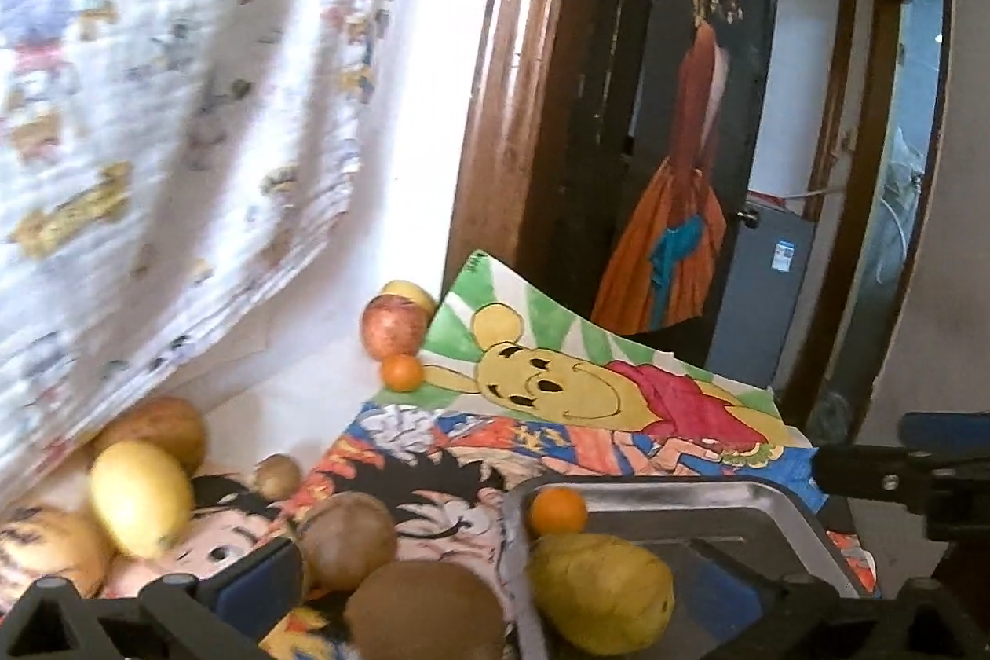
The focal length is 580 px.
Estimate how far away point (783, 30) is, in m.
1.81
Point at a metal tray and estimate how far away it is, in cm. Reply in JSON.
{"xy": [794, 514], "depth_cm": 34.7}
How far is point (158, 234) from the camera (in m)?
0.28
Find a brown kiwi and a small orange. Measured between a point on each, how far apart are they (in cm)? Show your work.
Brown kiwi: pixel (426, 624), depth ≈ 21.4 cm
Small orange: pixel (560, 511), depth ≈ 32.1 cm
Gap across the image ≈ 6.8 cm
Depth gap = 32.1 − 21.4 = 10.7 cm
Straight-line distance = √(gap across the image² + depth gap²) = √(6.8² + 10.7²) = 12.7 cm
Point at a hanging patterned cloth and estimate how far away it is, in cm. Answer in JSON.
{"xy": [91, 133], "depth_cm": 19.6}
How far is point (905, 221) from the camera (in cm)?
184.8
